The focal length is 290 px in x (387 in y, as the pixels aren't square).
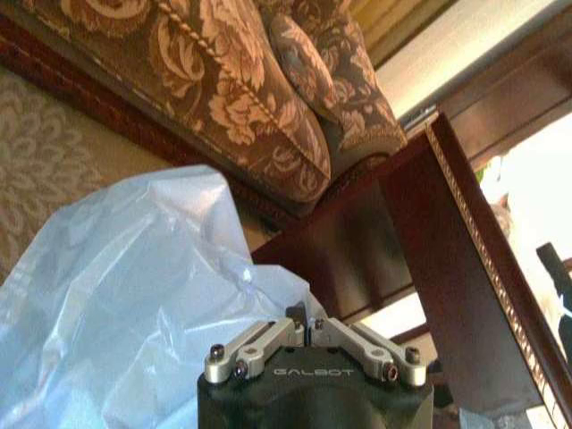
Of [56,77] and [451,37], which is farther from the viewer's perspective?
[451,37]

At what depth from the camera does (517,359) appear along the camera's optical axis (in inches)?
18.67

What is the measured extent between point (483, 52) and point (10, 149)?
2653 mm

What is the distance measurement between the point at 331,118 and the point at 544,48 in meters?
1.969

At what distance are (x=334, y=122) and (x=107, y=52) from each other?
87.6 centimetres

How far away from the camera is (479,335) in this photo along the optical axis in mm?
506

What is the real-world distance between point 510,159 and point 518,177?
0.445 ft

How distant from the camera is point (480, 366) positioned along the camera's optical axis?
496 millimetres

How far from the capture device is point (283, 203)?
4.434 feet

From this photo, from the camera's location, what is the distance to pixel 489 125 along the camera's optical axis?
2.374 m

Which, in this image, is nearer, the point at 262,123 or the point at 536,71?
the point at 262,123

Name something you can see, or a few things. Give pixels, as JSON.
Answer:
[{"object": "garbage bag", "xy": [133, 296]}]

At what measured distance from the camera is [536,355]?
1.523 ft

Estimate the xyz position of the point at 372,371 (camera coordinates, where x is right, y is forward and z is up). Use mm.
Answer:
(36, 125, -50)

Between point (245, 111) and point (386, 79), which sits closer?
point (245, 111)

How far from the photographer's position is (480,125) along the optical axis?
2.387 meters

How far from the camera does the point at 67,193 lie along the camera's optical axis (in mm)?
731

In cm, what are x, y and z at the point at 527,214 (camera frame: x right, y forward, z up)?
(203.1, 245.3, 1.9)
